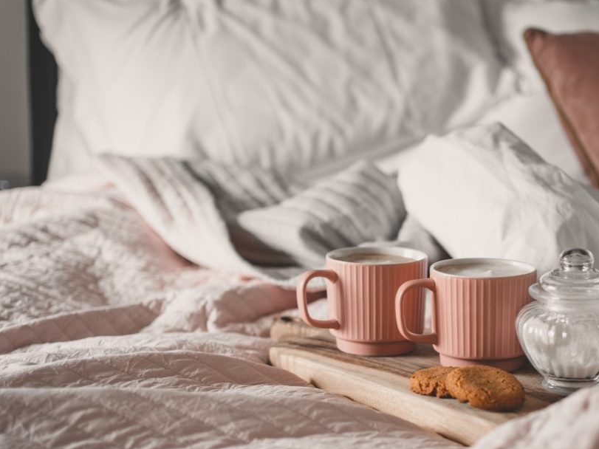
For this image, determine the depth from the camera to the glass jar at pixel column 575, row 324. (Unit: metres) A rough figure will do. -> 0.99 metres
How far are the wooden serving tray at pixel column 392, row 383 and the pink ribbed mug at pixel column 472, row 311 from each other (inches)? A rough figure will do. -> 3 inches
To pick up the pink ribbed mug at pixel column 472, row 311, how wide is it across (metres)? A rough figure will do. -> 0.08 metres
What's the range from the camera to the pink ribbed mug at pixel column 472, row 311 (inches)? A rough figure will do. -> 41 inches
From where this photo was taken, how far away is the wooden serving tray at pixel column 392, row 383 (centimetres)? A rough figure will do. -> 105 centimetres
